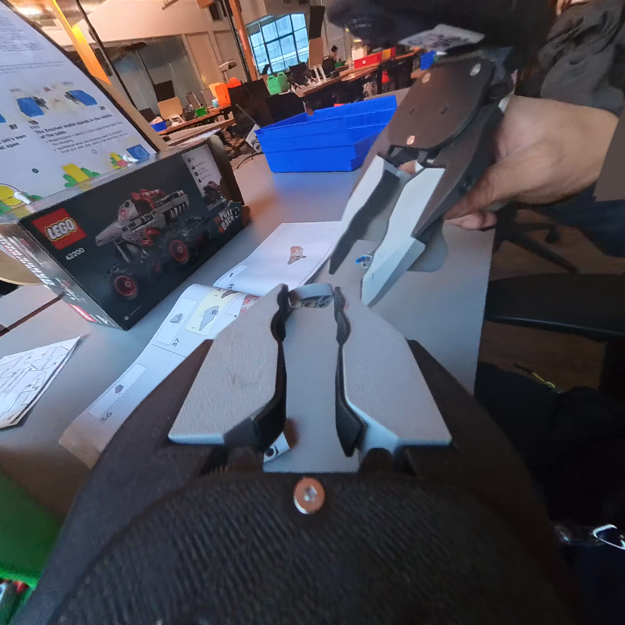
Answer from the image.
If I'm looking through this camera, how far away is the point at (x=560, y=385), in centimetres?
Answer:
85.7 cm
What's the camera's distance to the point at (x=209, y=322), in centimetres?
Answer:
26.2 cm
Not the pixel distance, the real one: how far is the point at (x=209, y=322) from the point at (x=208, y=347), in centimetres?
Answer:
18.4 cm
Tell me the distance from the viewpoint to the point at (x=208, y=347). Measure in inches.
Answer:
3.6 in
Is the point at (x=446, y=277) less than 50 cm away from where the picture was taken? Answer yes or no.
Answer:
Yes
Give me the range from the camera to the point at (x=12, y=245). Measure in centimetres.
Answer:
26.5 cm
